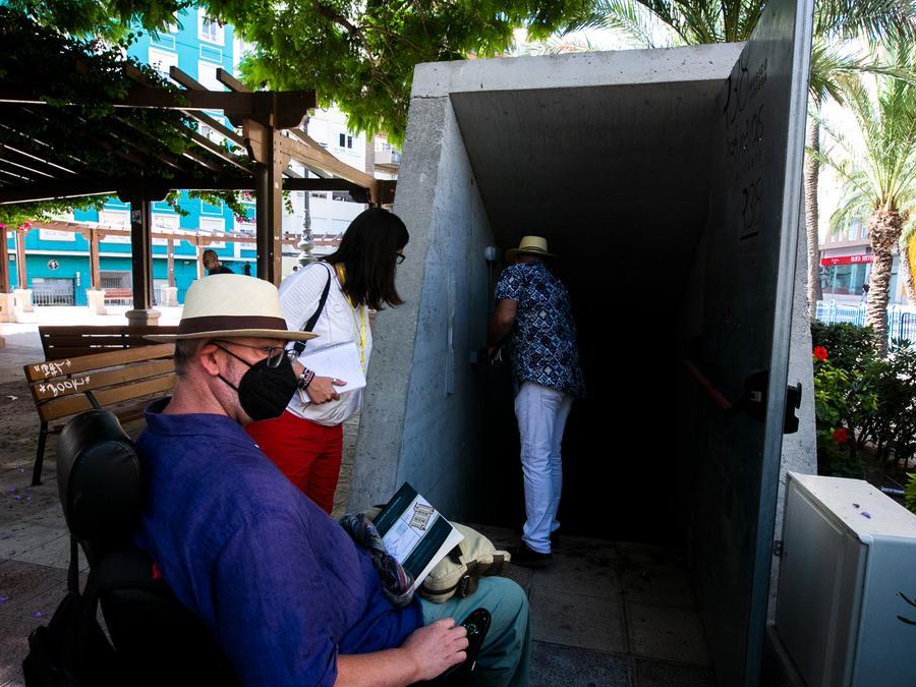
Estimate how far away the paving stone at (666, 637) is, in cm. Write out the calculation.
Opposite edges: (627, 629), (703, 639)
Real size ≈ 34.1 cm
Size in pixels = sqrt((703 - 627)^2 + (639 - 629)^2) = 77 px
Focal length ≈ 670 px
Depth = focal length * real size / size in pixels = 670 * 34.1 / 77 = 296.7 cm
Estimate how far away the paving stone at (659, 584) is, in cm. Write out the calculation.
Opposite edges: (623, 582), (691, 588)
Real size ≈ 35.3 cm
Size in pixels = sqrt((691 - 623)^2 + (588 - 582)^2) = 68 px
Depth = focal length * real size / size in pixels = 670 * 35.3 / 68 = 347.8 cm
